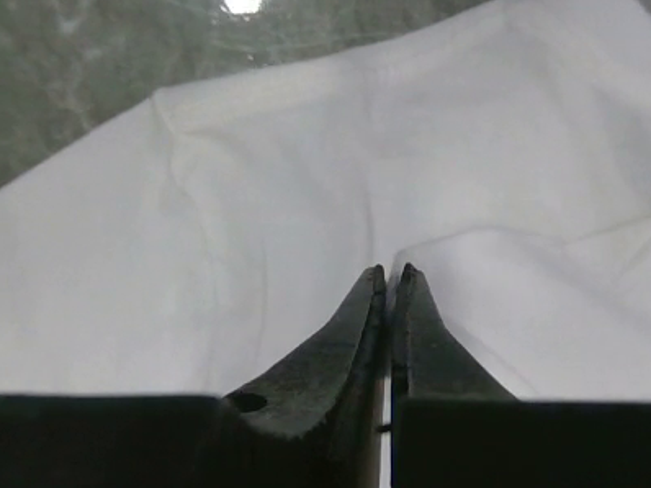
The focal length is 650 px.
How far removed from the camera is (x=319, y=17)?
21.3cm

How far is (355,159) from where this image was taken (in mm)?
217

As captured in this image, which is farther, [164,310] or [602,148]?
[164,310]

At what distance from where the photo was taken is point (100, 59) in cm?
22.6

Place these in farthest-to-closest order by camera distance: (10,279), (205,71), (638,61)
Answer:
(10,279) → (205,71) → (638,61)

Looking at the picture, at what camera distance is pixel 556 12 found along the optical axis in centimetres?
19.6

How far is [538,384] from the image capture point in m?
0.218

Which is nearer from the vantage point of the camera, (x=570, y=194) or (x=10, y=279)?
(x=570, y=194)

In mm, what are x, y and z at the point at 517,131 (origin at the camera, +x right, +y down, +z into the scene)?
(64, -37, 207)

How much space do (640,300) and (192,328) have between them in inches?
6.15

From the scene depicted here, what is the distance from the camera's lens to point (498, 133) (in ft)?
0.681

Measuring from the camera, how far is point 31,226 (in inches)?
9.39

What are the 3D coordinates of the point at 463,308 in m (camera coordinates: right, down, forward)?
(0.047, 0.022, 0.218)

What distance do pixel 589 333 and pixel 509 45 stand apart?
101mm

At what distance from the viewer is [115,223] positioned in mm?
234

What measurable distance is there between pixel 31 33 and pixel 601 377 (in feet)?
0.746

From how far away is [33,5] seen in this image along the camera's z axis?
8.93 inches

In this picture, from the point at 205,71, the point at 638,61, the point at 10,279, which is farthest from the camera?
the point at 10,279

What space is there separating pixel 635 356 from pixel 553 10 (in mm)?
120

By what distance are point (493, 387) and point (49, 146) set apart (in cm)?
19.7

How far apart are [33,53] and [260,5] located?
80 mm

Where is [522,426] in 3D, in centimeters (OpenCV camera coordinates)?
(1.0, 0.9, 3.2)

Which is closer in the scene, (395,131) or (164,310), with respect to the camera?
(395,131)
